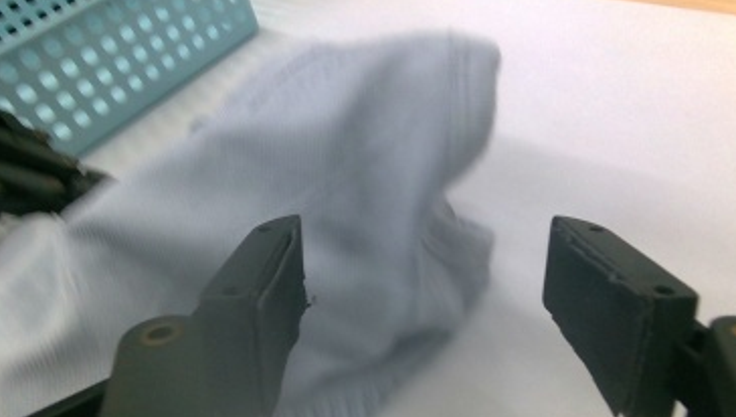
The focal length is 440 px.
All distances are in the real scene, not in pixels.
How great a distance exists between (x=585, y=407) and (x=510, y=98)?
17.8 centimetres

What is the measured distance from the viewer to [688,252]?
17.5cm

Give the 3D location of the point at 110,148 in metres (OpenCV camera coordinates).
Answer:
(-0.184, -0.042, 0.321)

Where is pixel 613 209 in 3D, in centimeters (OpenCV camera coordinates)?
(11.3, 0.0, 19.6)

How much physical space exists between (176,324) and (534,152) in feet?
0.677

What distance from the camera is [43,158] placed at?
0.727 feet

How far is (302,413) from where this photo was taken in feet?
0.525

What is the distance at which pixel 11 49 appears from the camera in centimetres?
26.8

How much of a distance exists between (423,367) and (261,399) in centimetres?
11.1

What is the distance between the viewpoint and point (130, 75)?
0.326 m

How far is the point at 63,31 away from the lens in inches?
11.17

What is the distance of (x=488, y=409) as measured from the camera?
154 millimetres

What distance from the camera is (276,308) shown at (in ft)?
0.249

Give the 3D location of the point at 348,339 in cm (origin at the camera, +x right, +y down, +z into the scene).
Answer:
(-0.7, 5.0, 16.7)

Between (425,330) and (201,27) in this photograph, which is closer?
(425,330)

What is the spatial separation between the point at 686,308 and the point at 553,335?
0.111 m

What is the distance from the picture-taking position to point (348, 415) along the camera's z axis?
0.161m

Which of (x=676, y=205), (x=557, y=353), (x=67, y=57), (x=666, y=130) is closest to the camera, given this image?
(x=557, y=353)

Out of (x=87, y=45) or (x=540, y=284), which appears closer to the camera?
(x=540, y=284)

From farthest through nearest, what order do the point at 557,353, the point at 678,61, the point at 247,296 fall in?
the point at 678,61, the point at 557,353, the point at 247,296

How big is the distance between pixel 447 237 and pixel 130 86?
0.883 feet

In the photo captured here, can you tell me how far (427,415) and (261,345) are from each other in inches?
4.36

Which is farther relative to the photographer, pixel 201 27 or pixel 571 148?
pixel 201 27
